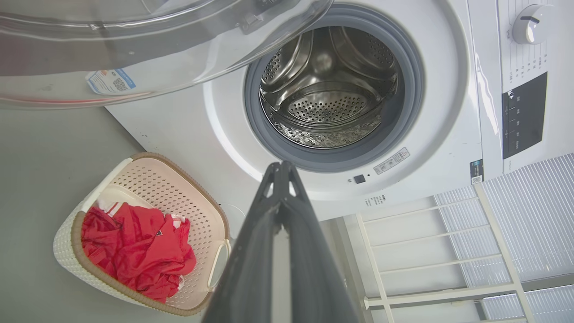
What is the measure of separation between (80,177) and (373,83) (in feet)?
2.749

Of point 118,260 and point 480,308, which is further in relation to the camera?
point 480,308

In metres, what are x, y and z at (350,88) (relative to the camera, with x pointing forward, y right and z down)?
(0.778, 0.229, -0.243)

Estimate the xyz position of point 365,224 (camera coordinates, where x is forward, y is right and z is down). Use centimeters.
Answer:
(183.3, 66.7, 57.0)

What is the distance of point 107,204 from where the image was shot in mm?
427

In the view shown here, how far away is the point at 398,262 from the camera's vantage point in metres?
1.647

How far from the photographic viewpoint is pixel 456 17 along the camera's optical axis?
31.9 cm

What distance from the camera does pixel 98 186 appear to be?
325 mm

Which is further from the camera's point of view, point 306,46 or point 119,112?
point 306,46

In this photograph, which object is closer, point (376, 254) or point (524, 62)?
point (524, 62)

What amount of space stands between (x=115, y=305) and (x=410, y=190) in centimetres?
67.8

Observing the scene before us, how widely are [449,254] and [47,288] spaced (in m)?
1.959

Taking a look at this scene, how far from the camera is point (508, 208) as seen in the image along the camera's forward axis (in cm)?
134.6

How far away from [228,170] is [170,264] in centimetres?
23.3

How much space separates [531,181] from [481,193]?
266 mm

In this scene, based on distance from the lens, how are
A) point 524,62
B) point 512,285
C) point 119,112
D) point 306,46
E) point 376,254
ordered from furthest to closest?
point 376,254 → point 512,285 → point 306,46 → point 119,112 → point 524,62

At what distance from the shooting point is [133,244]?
43.1cm

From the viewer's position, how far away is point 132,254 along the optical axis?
1.338 feet

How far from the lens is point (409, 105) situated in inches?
16.36

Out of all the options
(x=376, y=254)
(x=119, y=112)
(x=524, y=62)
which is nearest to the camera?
(x=524, y=62)

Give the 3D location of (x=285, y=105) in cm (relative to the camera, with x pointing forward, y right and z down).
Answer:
(86.3, 0.0, -20.1)

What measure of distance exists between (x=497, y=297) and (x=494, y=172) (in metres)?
1.468

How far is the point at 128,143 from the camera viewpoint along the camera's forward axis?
1.780 ft
